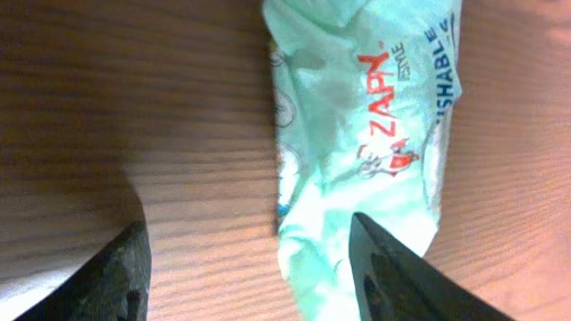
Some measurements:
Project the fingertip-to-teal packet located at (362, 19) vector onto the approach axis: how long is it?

approximately 36 millimeters

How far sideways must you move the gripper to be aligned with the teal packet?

right by 35 millimeters

